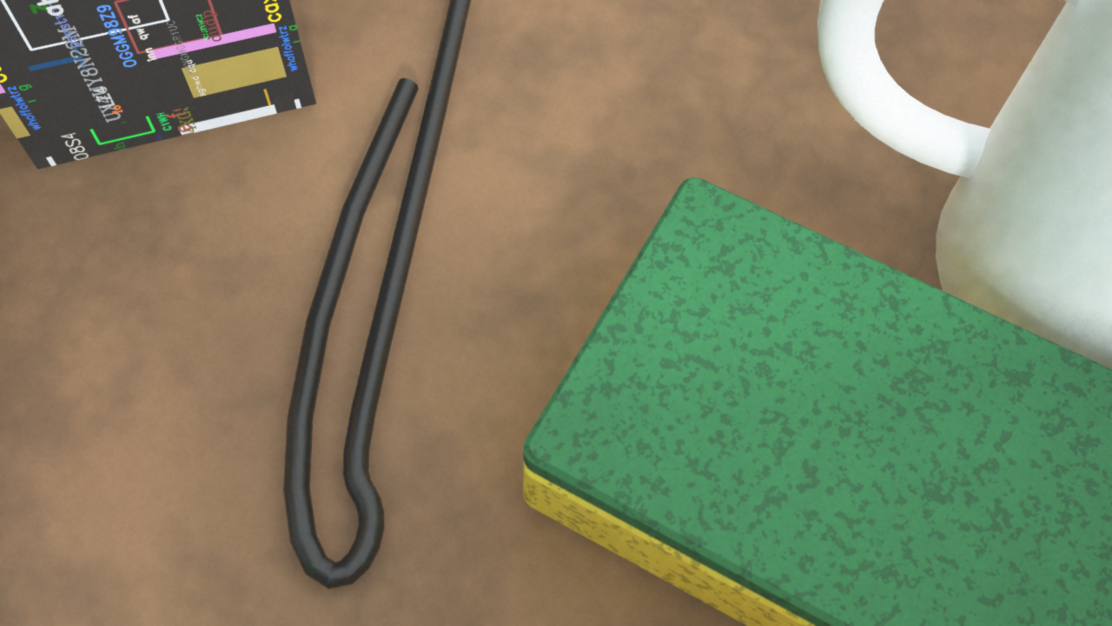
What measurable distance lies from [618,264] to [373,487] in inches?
2.54

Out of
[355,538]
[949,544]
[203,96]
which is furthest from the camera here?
[203,96]

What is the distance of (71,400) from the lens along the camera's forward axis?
206 millimetres

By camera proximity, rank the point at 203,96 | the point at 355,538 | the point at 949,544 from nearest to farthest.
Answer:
the point at 949,544
the point at 355,538
the point at 203,96

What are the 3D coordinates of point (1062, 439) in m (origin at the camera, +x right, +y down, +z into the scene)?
(0.081, 0.020, 0.180)

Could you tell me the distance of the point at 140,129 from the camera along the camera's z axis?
0.743 ft

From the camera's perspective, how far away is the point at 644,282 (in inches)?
7.53

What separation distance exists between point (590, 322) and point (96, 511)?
9.5 centimetres

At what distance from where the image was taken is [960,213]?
0.698ft

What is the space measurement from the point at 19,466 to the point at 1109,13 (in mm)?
191

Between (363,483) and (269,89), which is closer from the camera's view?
(363,483)

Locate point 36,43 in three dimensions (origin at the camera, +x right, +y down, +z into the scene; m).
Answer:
(-0.092, -0.048, 0.199)

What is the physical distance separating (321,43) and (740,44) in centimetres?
9.2

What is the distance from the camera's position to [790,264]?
0.194 metres

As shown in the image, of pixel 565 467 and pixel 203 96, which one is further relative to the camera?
pixel 203 96

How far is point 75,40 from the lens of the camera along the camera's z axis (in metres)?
0.202

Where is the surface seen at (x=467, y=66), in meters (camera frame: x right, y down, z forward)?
(-0.019, -0.053, 0.243)

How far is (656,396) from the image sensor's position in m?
0.182

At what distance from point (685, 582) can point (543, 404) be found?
4.2 cm

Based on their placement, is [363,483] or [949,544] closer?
[949,544]

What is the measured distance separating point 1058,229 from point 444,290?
109mm

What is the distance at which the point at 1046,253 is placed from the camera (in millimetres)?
186

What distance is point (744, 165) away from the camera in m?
0.234
